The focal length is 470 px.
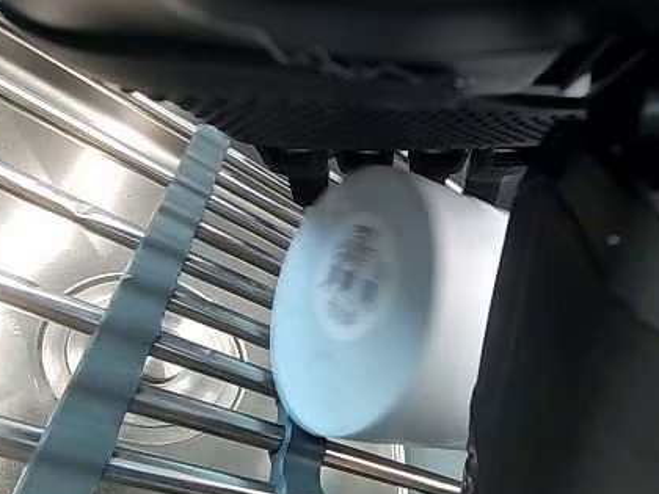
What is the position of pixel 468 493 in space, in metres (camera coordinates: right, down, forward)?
(0.022, 0.039, 0.071)

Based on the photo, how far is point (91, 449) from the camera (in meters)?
0.13

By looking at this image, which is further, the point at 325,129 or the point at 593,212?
the point at 325,129

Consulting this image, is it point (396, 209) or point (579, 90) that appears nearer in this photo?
point (579, 90)

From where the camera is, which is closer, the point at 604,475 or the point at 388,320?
the point at 604,475

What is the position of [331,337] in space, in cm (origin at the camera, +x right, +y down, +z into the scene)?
(0.1, 2.3, 11.5)

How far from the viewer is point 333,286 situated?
118 mm

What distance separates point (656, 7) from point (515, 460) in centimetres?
5.4

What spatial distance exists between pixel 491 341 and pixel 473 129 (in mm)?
34

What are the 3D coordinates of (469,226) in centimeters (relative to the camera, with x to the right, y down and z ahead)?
(3.1, -0.4, 10.1)

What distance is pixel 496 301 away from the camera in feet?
0.21

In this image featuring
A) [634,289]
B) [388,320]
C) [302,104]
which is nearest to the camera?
[634,289]

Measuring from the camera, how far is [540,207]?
0.174 ft

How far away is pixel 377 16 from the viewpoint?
0.04m

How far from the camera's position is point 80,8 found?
52 mm

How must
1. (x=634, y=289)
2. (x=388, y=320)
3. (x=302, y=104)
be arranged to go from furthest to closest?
1. (x=388, y=320)
2. (x=302, y=104)
3. (x=634, y=289)

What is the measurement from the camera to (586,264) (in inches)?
1.83

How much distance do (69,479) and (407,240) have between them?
0.10 metres

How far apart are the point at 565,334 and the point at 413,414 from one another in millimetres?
55

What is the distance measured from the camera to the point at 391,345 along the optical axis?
0.10 m

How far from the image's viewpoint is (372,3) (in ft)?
0.15

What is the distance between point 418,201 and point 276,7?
0.208 ft

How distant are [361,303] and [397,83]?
62 millimetres
